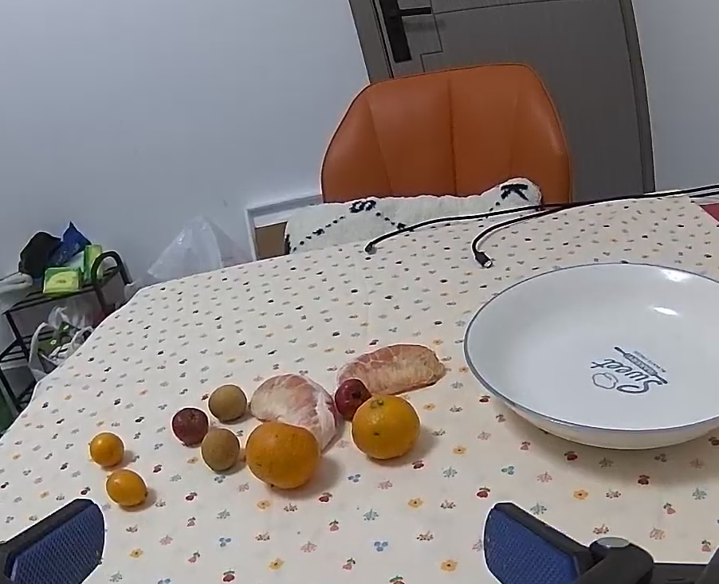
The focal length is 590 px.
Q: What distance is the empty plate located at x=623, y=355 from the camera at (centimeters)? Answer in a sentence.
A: The camera sees the empty plate located at x=623, y=355 at a depth of 38.4 cm.
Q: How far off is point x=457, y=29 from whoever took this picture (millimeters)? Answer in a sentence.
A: The estimated depth of point x=457, y=29 from the camera is 1721 mm.
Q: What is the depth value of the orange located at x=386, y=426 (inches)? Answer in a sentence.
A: The orange located at x=386, y=426 sits 13.2 in from the camera.
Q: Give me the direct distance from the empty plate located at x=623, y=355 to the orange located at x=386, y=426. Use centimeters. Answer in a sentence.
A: The distance from the empty plate located at x=623, y=355 to the orange located at x=386, y=426 is 17.9 cm.
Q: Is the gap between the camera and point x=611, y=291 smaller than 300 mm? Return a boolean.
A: False
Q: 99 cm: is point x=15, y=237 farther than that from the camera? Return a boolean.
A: True
